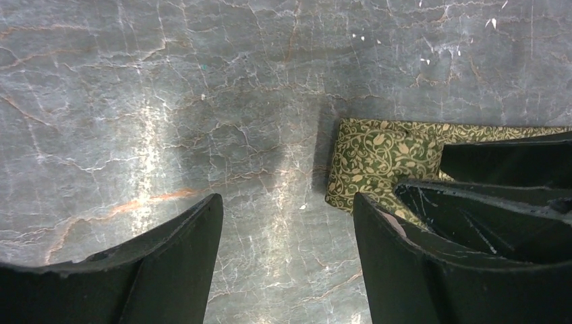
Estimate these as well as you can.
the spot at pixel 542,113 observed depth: 10.9 in
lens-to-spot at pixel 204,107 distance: 7.5 in
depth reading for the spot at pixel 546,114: 10.9 in
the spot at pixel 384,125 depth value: 8.4 in
